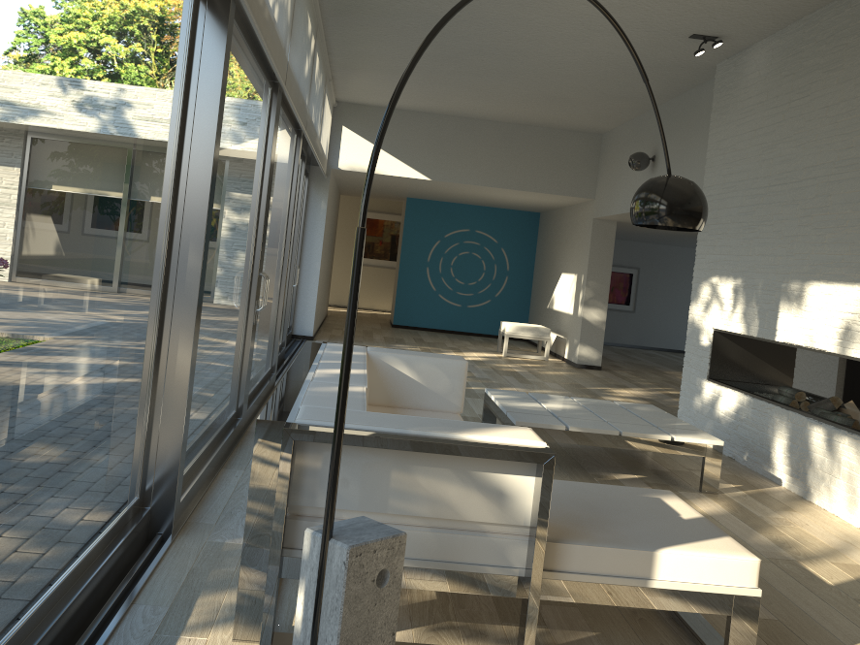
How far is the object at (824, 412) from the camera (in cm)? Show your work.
Edge pixels: (809, 410), (834, 413)
True size: about 16.1 cm
Size in pixels = sqrt((834 - 809)^2 + (413 - 410)^2) = 25 px
Focal length: about 860 px
Distance from the camera = focal length * true size / size in pixels = 860 * 16.1 / 25 = 553.8 cm
